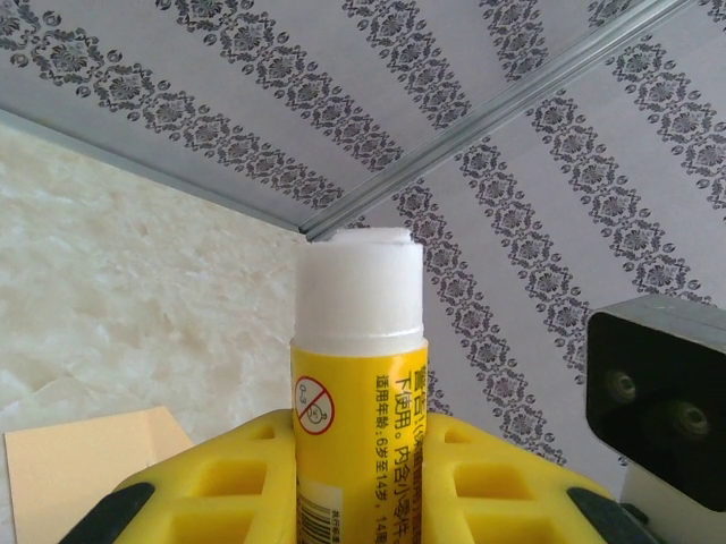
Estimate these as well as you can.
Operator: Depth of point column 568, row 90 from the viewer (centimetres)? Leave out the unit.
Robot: 71.6
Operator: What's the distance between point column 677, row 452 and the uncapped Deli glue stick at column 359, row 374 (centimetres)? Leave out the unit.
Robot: 9.2
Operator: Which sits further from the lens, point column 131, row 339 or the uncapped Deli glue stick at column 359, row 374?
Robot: point column 131, row 339
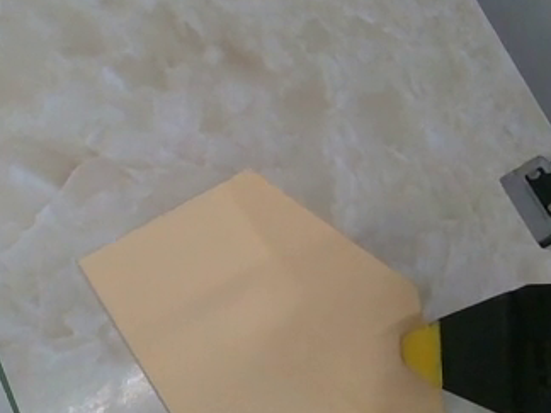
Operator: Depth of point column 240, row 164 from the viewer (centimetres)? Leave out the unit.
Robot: 40.6
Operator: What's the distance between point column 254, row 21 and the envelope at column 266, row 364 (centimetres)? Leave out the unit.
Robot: 23.8
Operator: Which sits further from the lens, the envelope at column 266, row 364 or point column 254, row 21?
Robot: point column 254, row 21
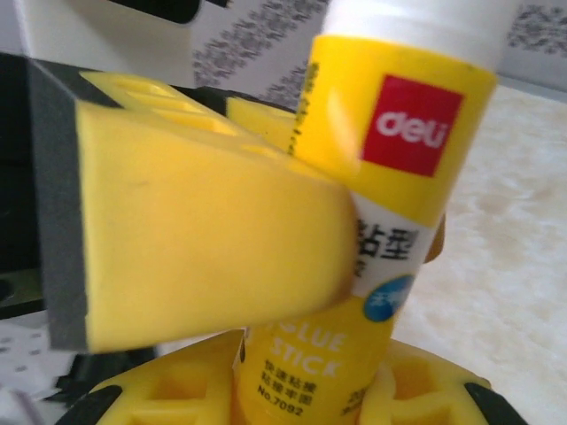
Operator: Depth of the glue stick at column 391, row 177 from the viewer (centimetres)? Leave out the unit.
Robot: 4.2
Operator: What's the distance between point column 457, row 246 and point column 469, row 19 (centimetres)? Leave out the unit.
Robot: 45.7
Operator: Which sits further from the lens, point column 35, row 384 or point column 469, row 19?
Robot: point column 35, row 384
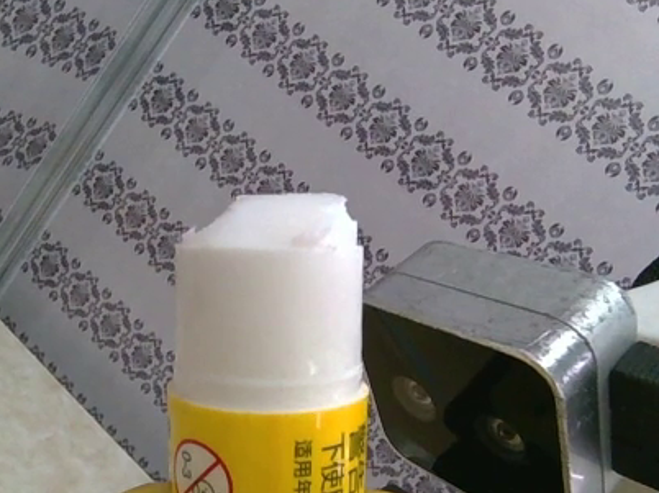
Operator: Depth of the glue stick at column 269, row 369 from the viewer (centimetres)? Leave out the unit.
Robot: 7.1
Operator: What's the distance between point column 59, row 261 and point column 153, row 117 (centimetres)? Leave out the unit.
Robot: 23.0
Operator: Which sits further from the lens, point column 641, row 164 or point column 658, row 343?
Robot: point column 641, row 164
